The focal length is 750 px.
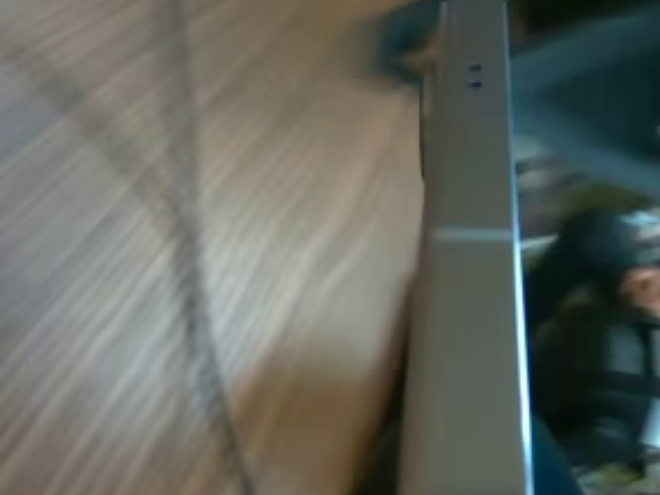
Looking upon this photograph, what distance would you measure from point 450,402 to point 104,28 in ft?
0.897

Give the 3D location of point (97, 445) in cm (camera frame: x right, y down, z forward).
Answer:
(-7.9, 6.9, 28.3)

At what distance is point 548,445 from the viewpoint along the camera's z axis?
3.23 inches

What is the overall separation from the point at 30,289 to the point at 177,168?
8.9 centimetres

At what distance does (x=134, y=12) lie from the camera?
319 mm

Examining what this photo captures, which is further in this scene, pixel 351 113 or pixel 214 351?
pixel 351 113

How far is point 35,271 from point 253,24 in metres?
0.185

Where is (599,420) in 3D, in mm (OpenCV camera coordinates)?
(152, 98, 406)

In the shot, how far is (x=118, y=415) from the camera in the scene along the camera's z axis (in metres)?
0.293

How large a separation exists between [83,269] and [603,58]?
19.8 cm

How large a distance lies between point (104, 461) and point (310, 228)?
0.176 meters

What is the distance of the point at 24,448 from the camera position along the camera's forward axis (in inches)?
10.20

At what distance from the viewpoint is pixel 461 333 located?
7.6 cm

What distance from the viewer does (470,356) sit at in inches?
2.91

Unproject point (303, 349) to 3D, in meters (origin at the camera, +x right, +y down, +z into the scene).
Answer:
(-0.012, 0.053, 0.405)

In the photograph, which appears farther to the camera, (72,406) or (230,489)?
(230,489)

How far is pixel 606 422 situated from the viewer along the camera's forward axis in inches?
15.96

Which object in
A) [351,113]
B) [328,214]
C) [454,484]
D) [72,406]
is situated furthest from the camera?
[351,113]

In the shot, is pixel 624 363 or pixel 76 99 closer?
pixel 76 99

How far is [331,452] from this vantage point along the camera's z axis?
16.42 inches

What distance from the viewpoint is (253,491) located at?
0.355 metres

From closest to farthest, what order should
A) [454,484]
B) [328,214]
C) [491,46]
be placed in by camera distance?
1. [454,484]
2. [491,46]
3. [328,214]

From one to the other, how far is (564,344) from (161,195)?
0.252m
